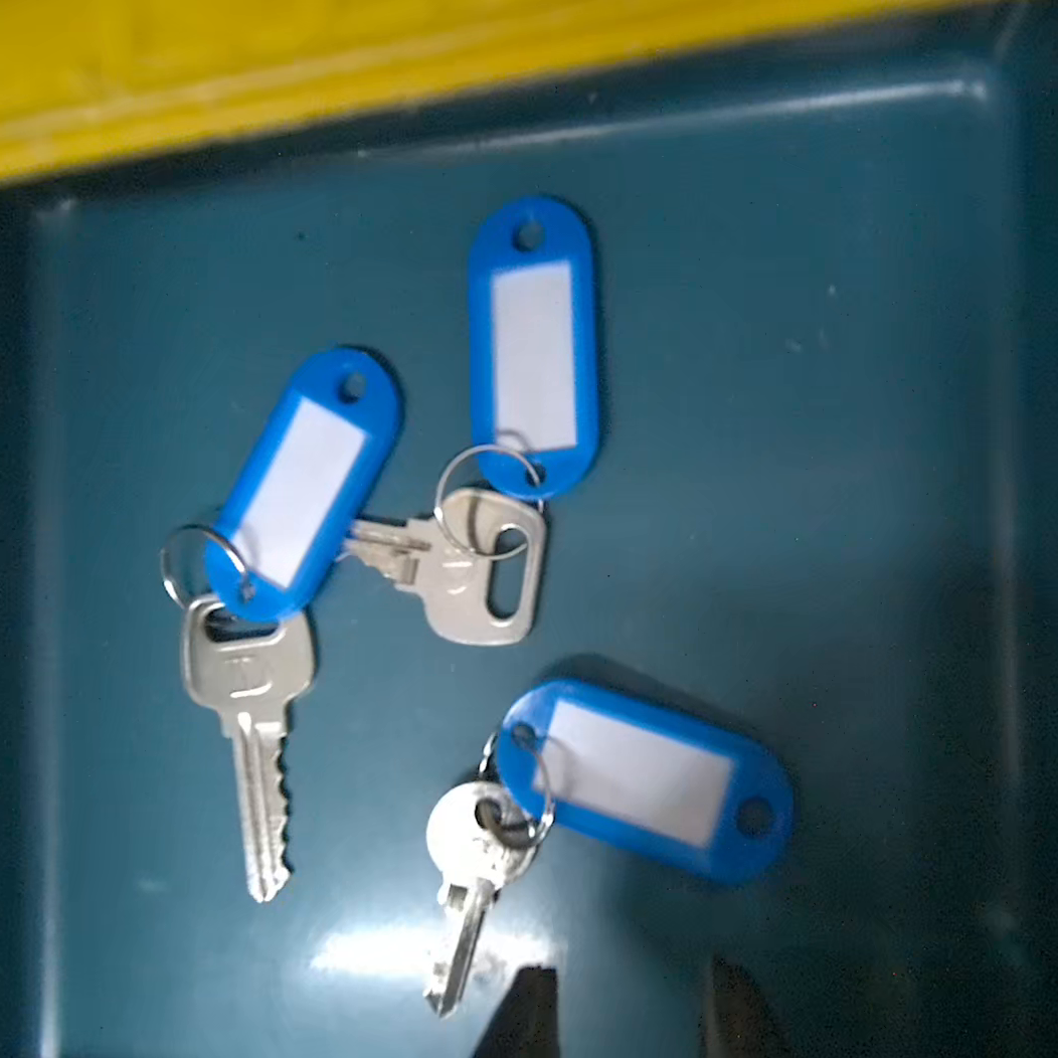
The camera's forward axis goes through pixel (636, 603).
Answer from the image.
Estimate where the blue-tagged key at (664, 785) is relative to the camera in 3D, returning x, y, z in mm with axes x forward, y left, z up.
(114, -7, -28)

Express the location of the blue tag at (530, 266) relative to the camera as a 3D vector in mm, with the axes being x forward, y left, z up.
(118, 16, 55)

